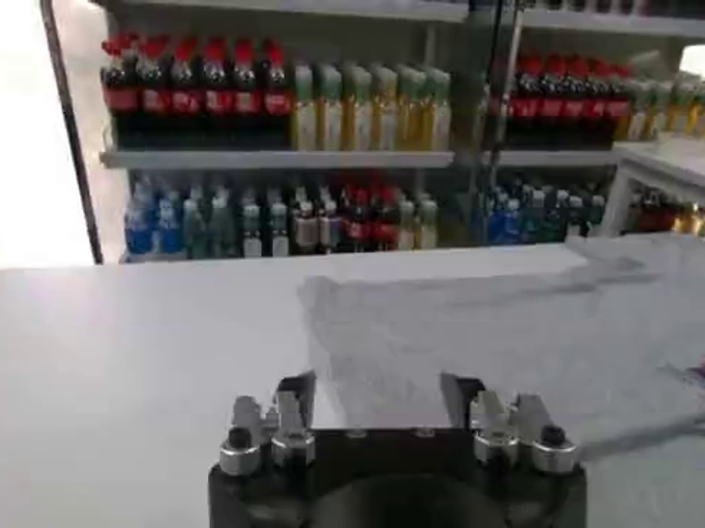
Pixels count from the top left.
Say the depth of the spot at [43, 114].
About 161.2 cm.
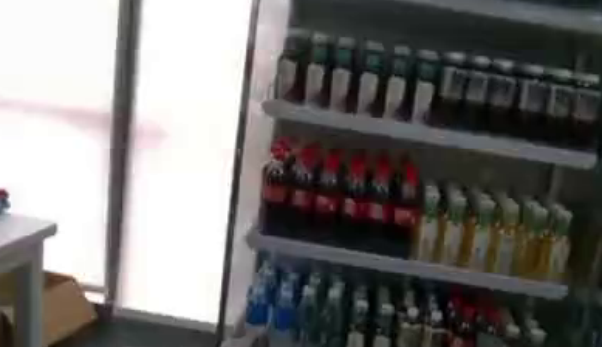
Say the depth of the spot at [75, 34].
About 209.4 cm.
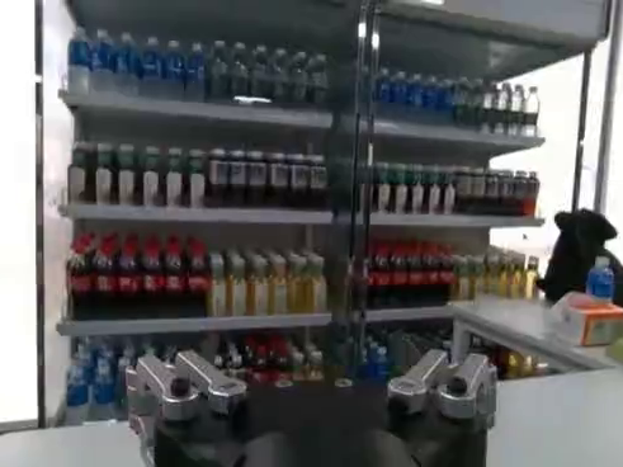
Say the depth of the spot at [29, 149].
About 169.1 cm.
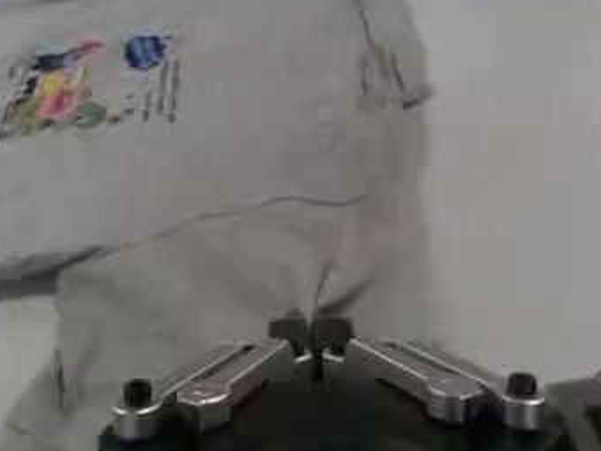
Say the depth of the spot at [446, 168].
About 34.4 cm.
